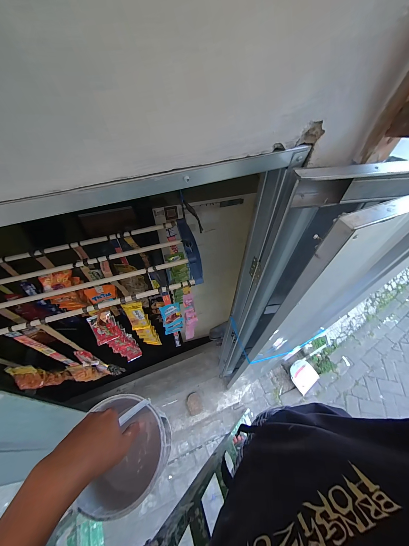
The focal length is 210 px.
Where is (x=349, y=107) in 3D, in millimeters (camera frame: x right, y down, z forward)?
(244, -279, 356)

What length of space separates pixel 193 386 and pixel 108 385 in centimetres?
76.3

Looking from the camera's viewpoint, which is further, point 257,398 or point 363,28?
point 257,398

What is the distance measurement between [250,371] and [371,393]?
1.196 metres

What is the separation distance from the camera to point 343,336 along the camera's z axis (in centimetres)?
240.5

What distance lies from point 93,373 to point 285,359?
6.043 feet

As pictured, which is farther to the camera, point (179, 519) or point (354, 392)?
point (354, 392)

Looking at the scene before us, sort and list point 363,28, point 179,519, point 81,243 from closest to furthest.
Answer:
point 363,28, point 179,519, point 81,243

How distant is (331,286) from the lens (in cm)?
57.4

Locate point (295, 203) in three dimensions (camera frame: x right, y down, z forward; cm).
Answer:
(20.8, -15.8, 48.2)

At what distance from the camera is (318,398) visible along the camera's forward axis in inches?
80.70

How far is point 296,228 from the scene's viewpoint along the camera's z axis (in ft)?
1.809

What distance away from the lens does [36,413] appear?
1.042m

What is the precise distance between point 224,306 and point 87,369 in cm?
123.3

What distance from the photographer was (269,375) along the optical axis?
7.104 ft

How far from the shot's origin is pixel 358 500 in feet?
0.577

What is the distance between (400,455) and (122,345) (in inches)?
31.38

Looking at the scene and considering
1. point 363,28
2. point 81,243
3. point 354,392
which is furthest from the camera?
point 354,392

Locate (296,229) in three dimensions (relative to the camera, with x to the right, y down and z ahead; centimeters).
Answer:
(24.1, -11.3, 55.6)

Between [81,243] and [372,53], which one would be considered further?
[81,243]

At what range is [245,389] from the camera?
204.7 centimetres

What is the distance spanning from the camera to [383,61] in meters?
0.318

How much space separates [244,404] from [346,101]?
2308mm
